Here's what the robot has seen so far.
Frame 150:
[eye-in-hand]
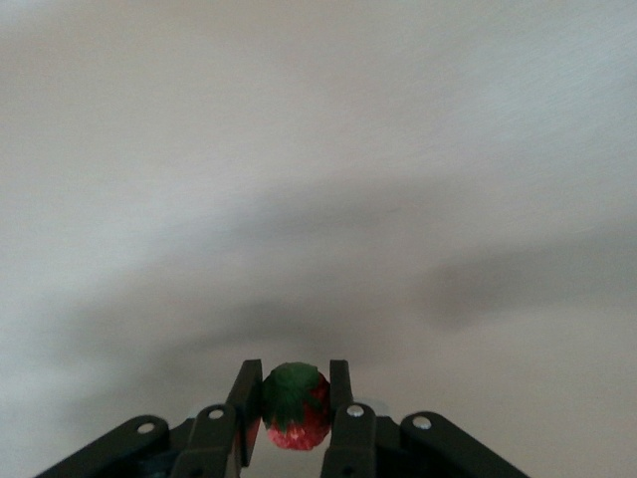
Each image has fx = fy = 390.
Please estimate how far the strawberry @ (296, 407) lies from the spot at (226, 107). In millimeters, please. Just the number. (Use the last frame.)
193
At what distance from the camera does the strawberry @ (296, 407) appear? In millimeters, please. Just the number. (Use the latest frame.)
146
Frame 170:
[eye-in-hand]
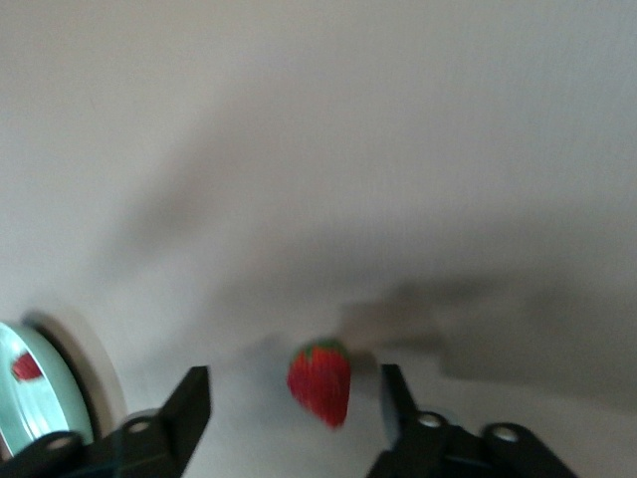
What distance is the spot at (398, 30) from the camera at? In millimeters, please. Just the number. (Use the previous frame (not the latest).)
215
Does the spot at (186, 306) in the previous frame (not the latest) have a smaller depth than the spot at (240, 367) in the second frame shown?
no
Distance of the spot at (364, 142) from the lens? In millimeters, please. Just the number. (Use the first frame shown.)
233
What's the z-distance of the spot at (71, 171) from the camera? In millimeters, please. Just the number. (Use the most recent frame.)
306
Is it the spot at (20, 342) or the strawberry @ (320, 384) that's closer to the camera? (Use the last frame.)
strawberry @ (320, 384)
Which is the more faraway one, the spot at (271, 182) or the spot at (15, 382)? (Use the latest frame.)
spot at (15, 382)
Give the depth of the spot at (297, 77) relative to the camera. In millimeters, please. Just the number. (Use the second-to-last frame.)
236
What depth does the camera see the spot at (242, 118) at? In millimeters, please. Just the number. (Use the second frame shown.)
204
